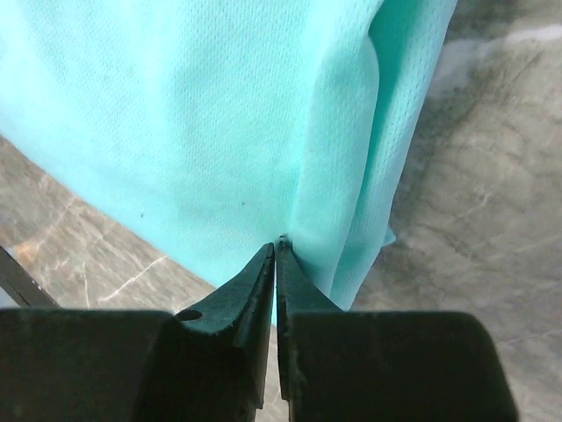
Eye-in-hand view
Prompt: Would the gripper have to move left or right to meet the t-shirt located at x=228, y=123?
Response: Left, as far as I can tell.

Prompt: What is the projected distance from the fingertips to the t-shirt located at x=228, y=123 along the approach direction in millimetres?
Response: 18 mm from the fingertips.

